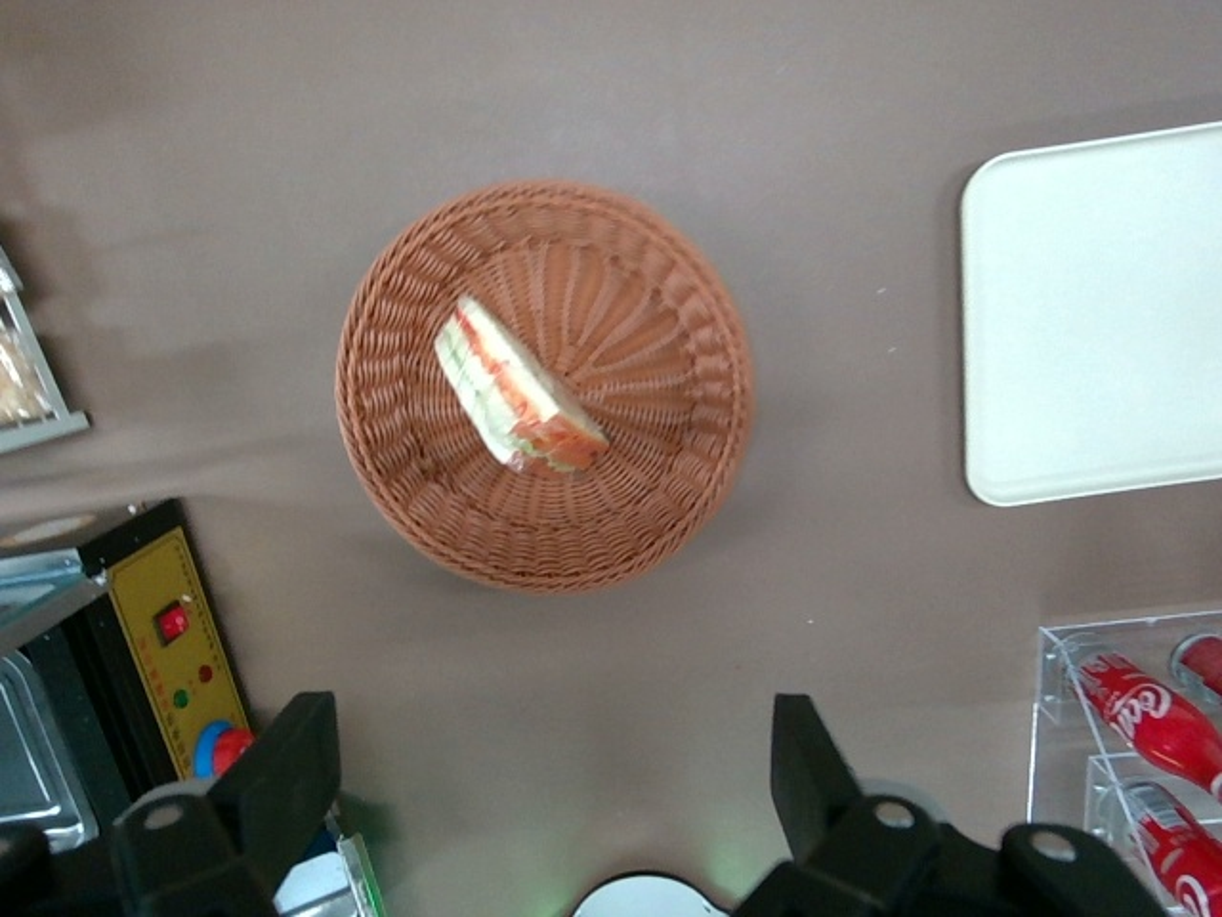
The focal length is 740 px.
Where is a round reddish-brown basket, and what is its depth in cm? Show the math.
Location: (695, 451)
Opposite edges: (395, 240), (690, 534)
Size in pixels = √((690 − 395)² + (534 − 240)²) = 416 px
Actual size ≈ 29.1 cm
Distance = focal length × actual size / size in pixels = 740 × 29.1 / 416 = 51.8 cm
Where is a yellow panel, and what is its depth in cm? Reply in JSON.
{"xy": [165, 631], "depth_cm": 54.7}
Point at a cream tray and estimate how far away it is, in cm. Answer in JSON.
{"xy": [1108, 325], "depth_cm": 55.8}
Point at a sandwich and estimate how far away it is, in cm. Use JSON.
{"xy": [516, 394], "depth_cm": 46.6}
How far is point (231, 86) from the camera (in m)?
0.518
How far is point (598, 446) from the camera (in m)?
0.528
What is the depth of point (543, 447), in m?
0.463
